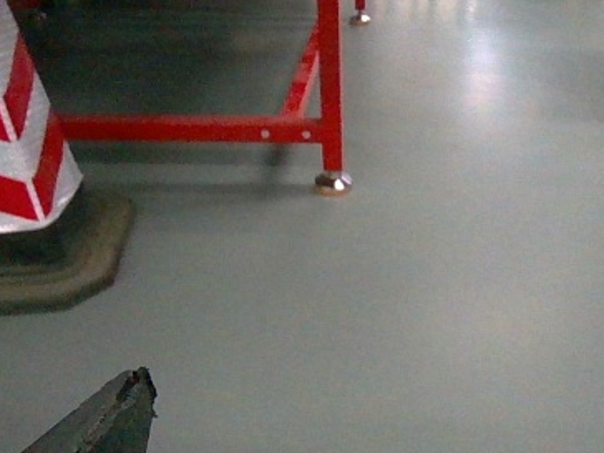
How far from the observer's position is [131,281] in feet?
3.69

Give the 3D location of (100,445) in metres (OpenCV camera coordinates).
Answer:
(-0.026, 0.028, 0.087)

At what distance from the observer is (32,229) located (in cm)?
107.9

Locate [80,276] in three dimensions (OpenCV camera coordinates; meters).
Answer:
(-0.353, 0.081, 1.093)

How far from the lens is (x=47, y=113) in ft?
3.73

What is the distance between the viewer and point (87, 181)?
57.22 inches

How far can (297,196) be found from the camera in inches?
53.41

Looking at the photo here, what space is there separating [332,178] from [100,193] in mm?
456

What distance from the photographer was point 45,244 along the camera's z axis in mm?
1092

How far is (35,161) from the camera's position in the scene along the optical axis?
1.07 meters

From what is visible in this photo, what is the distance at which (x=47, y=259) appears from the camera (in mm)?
1101

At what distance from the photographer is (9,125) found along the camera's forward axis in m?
1.02

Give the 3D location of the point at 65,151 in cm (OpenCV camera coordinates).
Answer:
(-40.6, -12.8, 118.1)
